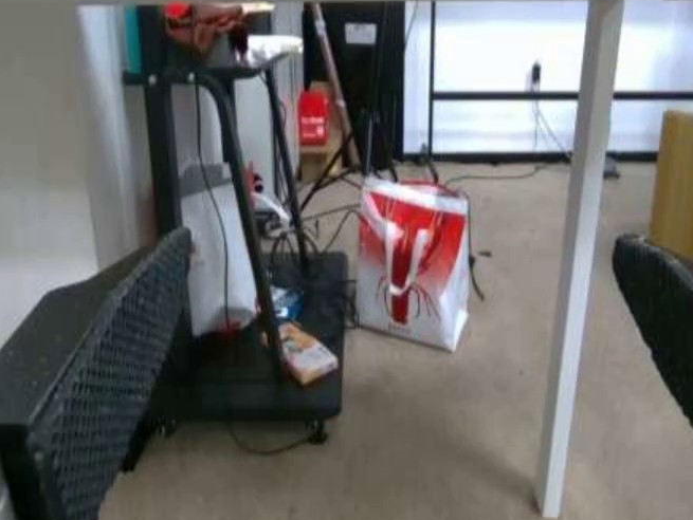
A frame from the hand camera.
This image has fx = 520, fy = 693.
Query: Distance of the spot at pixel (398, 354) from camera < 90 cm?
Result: no
